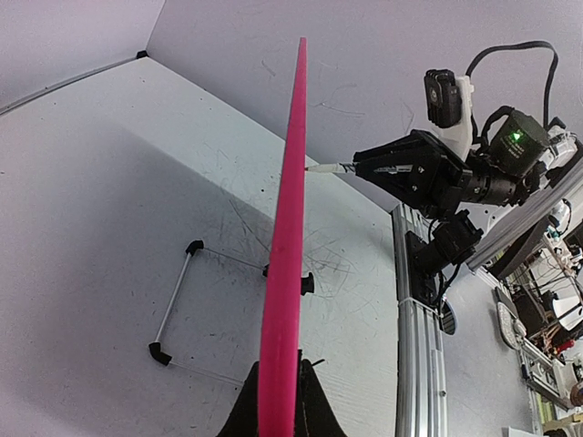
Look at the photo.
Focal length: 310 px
The camera is separated from the spot at (471,358) by 51.6 cm.
The camera is separated from the spot at (61,169) by 32.6 cm.
The camera is separated from the spot at (250,84) by 65.7 cm.
The camera is separated from the spot at (129,185) by 37.5 cm.
The camera is separated from the spot at (181,16) by 59.6 cm.
